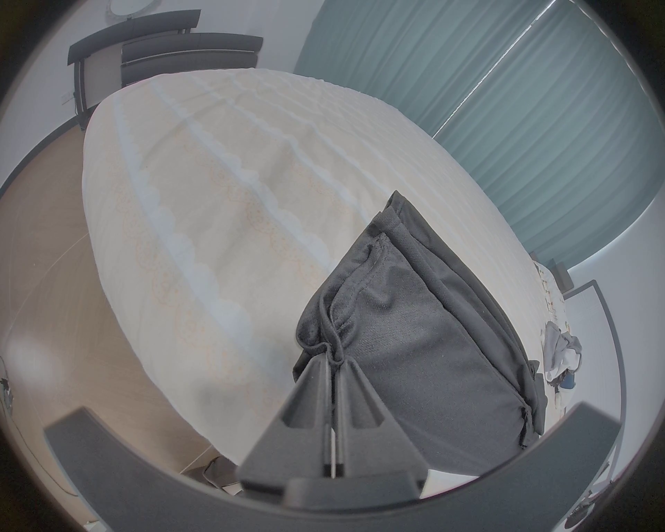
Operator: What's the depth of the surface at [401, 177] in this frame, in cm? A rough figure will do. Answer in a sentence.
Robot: The camera is separated from the surface at [401, 177] by 28 cm.
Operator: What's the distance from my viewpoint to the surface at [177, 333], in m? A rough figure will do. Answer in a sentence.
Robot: In this image, the depth of the surface at [177, 333] is roughly 0.07 m.
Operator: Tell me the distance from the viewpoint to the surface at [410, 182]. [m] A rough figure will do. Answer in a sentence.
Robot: The surface at [410, 182] appears at a camera distance of 0.29 m.
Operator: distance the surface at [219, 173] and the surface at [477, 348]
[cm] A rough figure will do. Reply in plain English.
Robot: Straight-line distance, the surface at [219, 173] to the surface at [477, 348]: 33 cm.
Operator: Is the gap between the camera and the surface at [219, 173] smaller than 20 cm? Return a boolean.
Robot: true
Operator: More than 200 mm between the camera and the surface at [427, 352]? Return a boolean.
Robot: false
